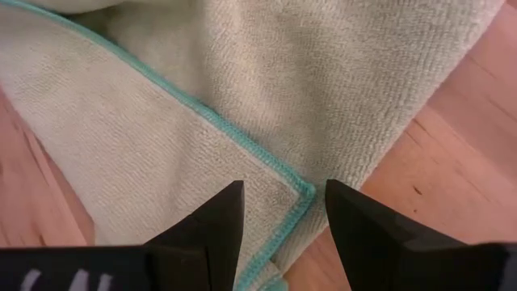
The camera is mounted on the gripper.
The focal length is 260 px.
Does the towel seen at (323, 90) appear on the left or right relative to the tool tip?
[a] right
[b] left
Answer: a
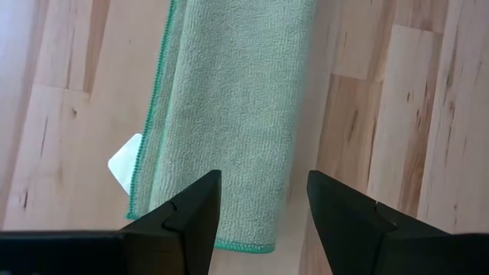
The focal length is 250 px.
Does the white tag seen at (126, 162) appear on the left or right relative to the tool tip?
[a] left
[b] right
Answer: a
